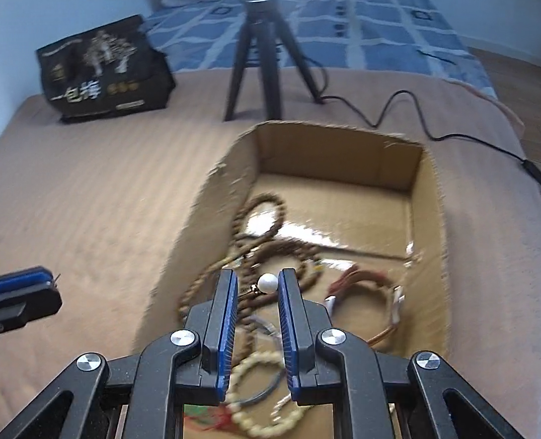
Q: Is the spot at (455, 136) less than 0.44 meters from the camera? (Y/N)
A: Y
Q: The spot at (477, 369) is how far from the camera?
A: About 0.18 meters from the camera.
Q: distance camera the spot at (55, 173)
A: Somewhere near 0.38 meters.
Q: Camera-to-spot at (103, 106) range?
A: 0.42 meters.
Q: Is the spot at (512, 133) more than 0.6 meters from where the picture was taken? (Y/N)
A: N
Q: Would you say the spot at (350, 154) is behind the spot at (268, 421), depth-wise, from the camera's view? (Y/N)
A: Y
